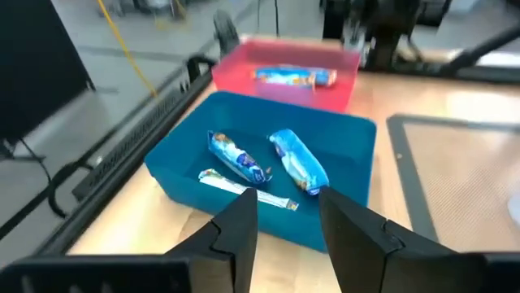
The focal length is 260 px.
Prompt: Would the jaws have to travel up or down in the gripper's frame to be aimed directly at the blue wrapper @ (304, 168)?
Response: Down.

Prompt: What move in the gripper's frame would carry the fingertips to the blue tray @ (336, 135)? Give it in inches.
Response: 3.8 inches to the right / 2.2 inches down / 10.7 inches forward.

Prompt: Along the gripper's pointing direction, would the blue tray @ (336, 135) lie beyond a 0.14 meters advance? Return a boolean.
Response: True

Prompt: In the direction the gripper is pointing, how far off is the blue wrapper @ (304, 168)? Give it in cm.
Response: 22.9 centimeters.

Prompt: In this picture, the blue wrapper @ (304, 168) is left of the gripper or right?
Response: Right.

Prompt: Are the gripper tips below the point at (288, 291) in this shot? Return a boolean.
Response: False.

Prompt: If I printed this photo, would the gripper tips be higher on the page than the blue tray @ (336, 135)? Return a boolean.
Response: False.

